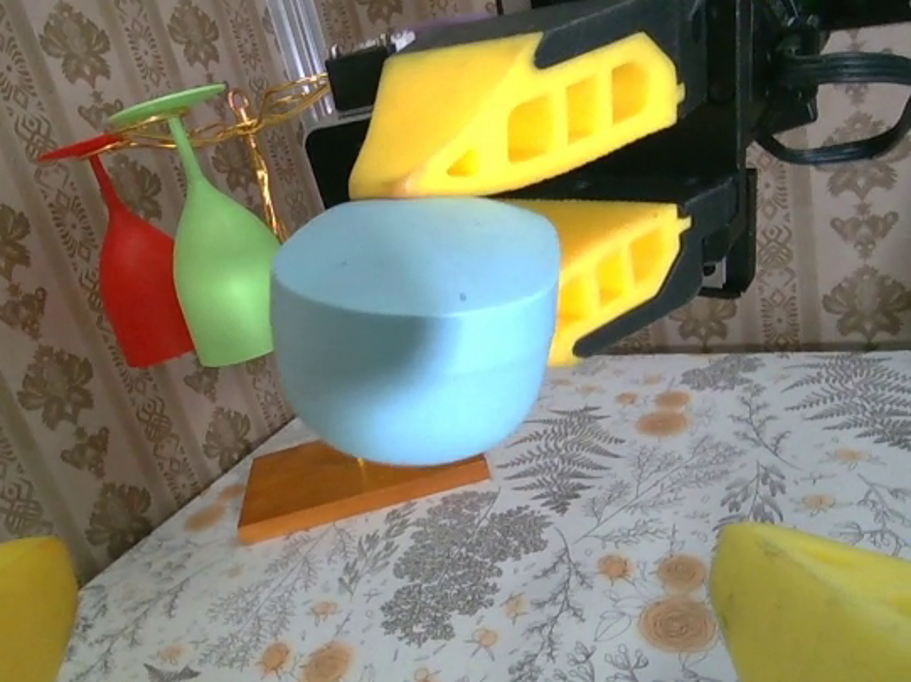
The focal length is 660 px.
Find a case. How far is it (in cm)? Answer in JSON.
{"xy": [415, 332], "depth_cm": 7.6}
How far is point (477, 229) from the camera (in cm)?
9.6
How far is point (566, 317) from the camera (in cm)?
13.6
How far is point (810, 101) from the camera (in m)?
0.182
